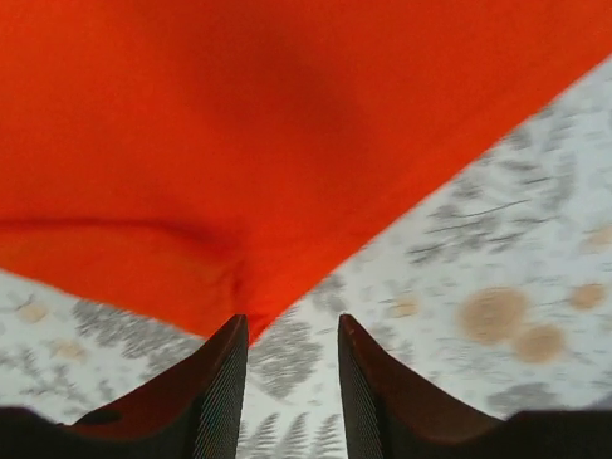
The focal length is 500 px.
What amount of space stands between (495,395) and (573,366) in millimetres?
50

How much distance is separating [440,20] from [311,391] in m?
0.205

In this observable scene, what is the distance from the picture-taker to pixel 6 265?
227 millimetres

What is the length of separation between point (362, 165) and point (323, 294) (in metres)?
0.073

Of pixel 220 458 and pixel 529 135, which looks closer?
pixel 220 458

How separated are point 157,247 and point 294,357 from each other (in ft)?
0.331

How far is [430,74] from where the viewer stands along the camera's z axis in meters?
0.213

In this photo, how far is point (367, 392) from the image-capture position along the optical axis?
8.6 cm

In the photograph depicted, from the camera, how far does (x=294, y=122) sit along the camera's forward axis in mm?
216

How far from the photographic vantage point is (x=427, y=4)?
201 mm

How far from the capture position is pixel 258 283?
9.70 inches

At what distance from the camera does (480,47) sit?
210mm

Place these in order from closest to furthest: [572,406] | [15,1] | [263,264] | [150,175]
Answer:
[15,1], [150,175], [263,264], [572,406]

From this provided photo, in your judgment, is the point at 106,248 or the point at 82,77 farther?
the point at 106,248

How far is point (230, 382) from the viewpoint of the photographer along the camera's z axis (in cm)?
10.6

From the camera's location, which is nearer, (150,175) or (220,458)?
(220,458)

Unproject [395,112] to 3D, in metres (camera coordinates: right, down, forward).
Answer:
(0.039, -0.050, 0.218)

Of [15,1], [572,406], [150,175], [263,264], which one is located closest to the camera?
[15,1]

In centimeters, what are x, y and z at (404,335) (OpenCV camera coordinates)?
(5.5, 5.9, 27.6)

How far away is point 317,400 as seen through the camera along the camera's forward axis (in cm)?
29.2

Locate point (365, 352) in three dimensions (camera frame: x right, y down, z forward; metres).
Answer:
(0.013, 0.027, 0.108)

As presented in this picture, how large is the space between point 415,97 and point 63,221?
16.7 cm

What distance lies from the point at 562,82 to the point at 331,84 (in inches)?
3.99
